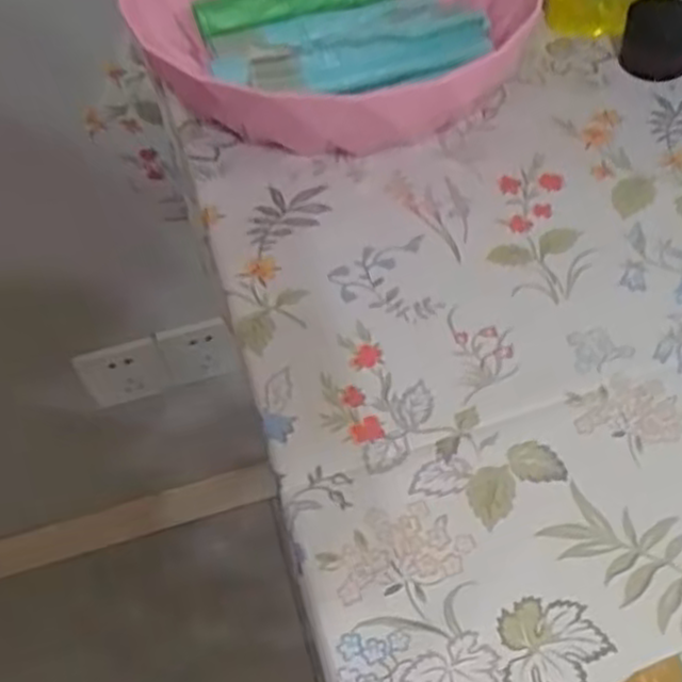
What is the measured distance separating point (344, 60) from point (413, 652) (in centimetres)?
33.3

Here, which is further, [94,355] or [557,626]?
[94,355]

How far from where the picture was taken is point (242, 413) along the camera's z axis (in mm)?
1034

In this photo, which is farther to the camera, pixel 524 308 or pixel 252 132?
pixel 252 132

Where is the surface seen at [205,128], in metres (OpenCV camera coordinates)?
(-0.076, -0.122, 0.504)

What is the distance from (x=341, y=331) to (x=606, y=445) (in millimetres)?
138

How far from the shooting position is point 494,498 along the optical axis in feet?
1.100

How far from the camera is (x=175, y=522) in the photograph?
1.160 m

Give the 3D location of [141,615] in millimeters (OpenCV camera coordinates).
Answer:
(-276, 385, 1182)

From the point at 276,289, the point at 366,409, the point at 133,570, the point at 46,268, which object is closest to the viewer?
the point at 366,409

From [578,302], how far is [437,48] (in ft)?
0.617

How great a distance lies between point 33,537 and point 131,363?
1.152 feet

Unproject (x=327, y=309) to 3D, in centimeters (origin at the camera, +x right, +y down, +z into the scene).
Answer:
(-0.5, -1.5, 41.4)

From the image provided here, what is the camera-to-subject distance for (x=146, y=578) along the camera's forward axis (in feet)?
3.867

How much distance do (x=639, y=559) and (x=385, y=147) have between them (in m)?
0.276

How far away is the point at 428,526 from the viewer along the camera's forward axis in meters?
0.332

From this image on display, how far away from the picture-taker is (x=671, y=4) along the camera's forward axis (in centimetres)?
49.5

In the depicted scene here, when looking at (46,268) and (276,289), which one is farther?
(46,268)

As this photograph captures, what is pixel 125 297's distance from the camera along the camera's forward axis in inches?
33.74

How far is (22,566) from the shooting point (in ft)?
3.750

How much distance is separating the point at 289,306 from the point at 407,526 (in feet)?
0.445

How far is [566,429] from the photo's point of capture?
35.4 centimetres

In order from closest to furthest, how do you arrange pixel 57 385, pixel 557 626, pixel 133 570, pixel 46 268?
pixel 557 626, pixel 46 268, pixel 57 385, pixel 133 570
